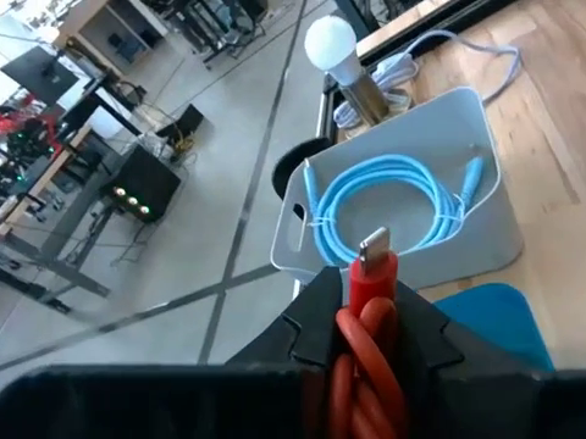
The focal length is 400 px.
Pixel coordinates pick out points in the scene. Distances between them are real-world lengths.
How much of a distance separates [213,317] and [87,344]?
1304 mm

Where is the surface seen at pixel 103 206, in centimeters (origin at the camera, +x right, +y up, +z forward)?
(-159.2, 10.8, 344.8)

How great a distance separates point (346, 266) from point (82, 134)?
3.598m

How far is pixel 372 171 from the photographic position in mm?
384

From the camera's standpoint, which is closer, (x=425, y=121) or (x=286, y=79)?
(x=425, y=121)

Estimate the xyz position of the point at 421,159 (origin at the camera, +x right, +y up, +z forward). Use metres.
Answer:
(0.124, 0.058, 0.372)

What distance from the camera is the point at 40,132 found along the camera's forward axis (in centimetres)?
336.1

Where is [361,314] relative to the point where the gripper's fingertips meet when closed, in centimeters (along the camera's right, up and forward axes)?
(-0.4, 0.1, -2.8)

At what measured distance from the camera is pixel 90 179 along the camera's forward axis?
3.270 metres

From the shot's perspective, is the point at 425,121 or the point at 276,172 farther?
the point at 276,172

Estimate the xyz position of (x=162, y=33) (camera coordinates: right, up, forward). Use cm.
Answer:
(-175.5, 252.9, 550.4)

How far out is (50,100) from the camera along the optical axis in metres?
3.474

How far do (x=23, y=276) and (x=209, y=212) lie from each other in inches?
67.86

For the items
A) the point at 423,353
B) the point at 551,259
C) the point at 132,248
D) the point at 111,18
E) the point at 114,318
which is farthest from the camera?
the point at 111,18

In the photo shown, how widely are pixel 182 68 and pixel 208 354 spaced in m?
4.676

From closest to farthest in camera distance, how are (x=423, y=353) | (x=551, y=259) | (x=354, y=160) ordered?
(x=423, y=353)
(x=551, y=259)
(x=354, y=160)

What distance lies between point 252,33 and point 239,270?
4.168 meters

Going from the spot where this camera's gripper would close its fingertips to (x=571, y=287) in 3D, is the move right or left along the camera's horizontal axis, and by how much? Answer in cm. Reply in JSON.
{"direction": "right", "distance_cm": 16.9}

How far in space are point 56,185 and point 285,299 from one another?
2.545 metres

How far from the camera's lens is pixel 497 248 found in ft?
0.890

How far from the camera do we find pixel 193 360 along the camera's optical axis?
1.909 meters

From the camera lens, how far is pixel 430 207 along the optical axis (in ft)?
1.204

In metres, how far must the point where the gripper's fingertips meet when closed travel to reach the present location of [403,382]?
0.040

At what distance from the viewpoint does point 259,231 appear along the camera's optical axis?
7.403 ft

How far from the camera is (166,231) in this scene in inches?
124.99

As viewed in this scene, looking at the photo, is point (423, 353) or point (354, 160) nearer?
point (423, 353)

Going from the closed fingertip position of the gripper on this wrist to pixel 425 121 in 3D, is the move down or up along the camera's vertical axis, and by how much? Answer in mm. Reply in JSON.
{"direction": "up", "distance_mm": 108}
